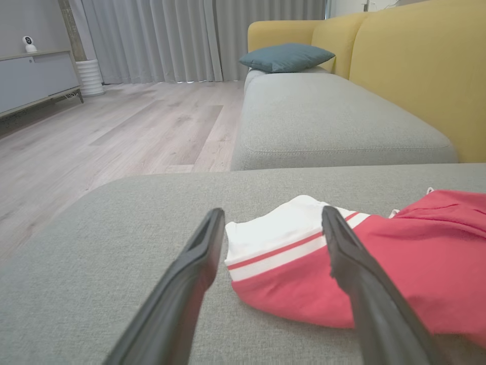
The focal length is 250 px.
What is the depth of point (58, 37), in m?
2.485
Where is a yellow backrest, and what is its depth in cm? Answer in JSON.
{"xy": [482, 64], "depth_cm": 56.3}
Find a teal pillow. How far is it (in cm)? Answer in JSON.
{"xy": [290, 57], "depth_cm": 151.0}
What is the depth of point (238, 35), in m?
3.154
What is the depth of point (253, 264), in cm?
19.1
